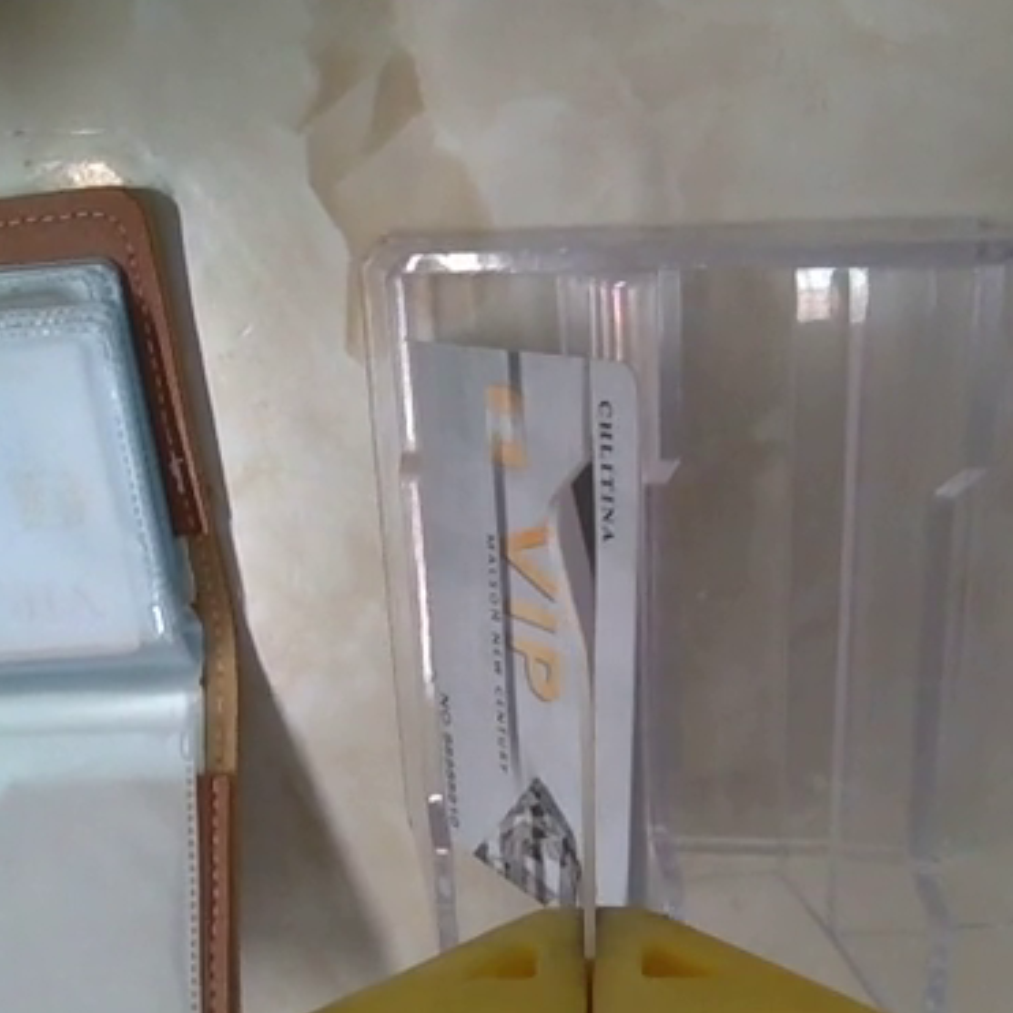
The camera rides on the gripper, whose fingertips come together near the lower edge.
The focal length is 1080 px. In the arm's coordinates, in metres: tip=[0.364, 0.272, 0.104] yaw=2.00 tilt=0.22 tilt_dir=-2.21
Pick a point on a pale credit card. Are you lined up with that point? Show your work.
Pale credit card: at (528, 632)
Where the gripper would land: (631, 735)
Offset right in the picture: about -0.016 m
Offset up in the picture: about 0.008 m
Picture right, in the arm's axes = (cos(yaw), sin(yaw)) = (cos(2.00), sin(2.00)) = (-0.416, 0.909)
Picture up, in the arm's axes = (-sin(yaw), cos(yaw)) = (-0.909, -0.416)
Move = offset right * picture right + offset up * picture up = -0.016 * (-0.416, 0.909) + 0.008 * (-0.909, -0.416) = (-0.001, -0.018) m
Target = tip + move = (0.364, 0.272) + (-0.001, -0.018) = (0.363, 0.254) m
Length of the move = sqrt((-0.001)^2 + (-0.018)^2) = 0.018 m
Lined up (within 0.02 m)? 0.018 < 0.02, so yes
